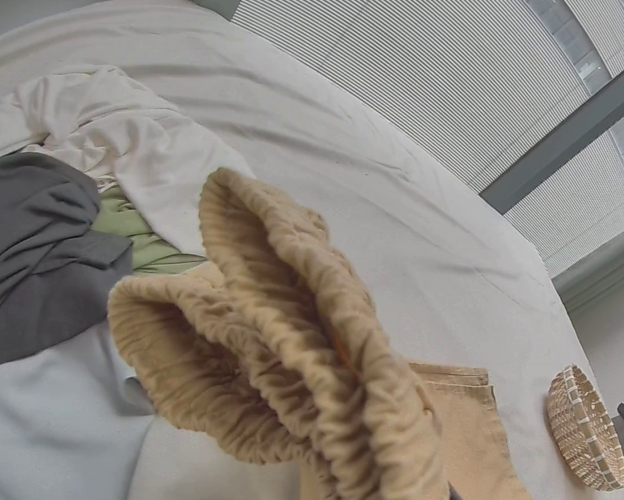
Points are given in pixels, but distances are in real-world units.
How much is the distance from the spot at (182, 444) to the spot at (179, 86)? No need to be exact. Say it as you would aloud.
four hundred eighty-nine millimetres
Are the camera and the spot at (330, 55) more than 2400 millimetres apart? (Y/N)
N
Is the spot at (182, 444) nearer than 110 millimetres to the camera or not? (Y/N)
N
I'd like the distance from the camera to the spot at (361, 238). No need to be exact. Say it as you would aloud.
four hundred twenty-four millimetres
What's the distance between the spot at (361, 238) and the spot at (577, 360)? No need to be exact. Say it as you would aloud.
nine hundred eighteen millimetres
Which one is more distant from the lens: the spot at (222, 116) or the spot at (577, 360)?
the spot at (577, 360)
